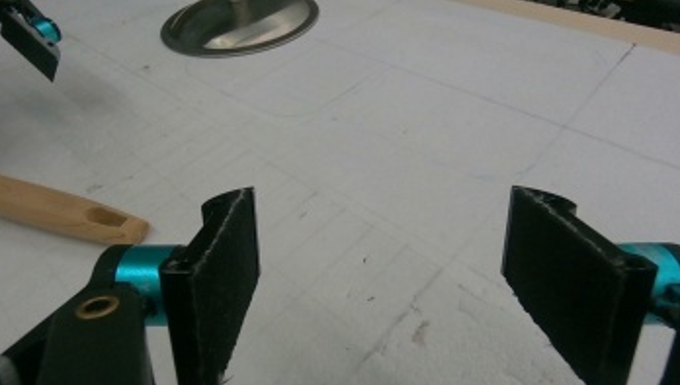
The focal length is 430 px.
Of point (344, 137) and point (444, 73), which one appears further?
point (444, 73)

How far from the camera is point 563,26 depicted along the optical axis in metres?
0.34

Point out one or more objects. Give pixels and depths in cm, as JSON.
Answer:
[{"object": "pale wooden handle", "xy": [42, 210], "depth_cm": 21.0}]

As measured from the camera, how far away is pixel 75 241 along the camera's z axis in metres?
0.22

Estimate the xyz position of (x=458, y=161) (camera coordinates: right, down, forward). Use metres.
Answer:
(0.066, -0.017, 0.237)

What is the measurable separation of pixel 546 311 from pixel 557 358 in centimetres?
8.6

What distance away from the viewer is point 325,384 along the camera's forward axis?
15.5cm

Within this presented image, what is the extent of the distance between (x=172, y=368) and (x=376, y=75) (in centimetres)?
23.3

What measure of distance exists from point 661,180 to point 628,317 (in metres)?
0.19

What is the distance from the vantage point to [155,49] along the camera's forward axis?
0.37 m

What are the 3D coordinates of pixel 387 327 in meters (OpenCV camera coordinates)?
(0.019, 0.054, 0.169)

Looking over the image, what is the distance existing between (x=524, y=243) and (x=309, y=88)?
23.7 centimetres

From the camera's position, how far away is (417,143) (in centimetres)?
25.2

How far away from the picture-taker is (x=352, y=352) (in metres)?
0.16

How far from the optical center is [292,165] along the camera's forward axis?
9.68 inches

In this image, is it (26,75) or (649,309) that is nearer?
(649,309)

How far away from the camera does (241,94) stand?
1.008 ft

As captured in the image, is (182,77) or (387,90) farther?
(182,77)
